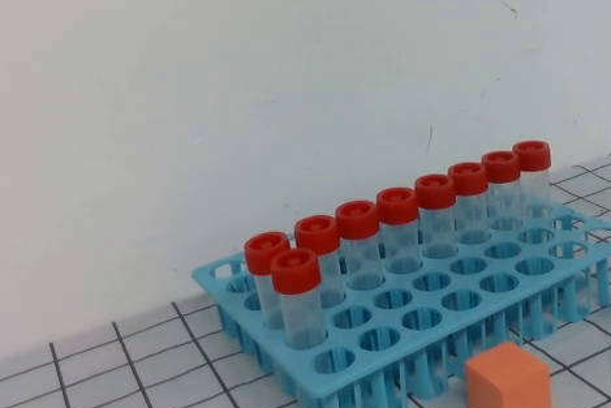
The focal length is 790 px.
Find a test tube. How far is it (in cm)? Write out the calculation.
Location: (315, 232)
Edge pixels: (312, 217), (336, 304)
Span in pixels = √((336 − 312)² + (304 − 217)²) = 90 px
True span ≈ 6.1 cm
Depth = focal length × true span ÷ span in pixels = 790 × 6.1 ÷ 90 = 53.5 cm
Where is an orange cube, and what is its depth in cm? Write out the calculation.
Location: (510, 383)
Edge pixels: (467, 378), (549, 378)
Span in pixels = 549 − 467 = 82 px
True span ≈ 4.8 cm
Depth = focal length × true span ÷ span in pixels = 790 × 4.8 ÷ 82 = 46.2 cm
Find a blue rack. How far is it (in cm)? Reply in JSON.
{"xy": [405, 334], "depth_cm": 49.3}
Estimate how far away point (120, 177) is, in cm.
64.5
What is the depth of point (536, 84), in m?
0.851
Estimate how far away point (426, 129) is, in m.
0.790
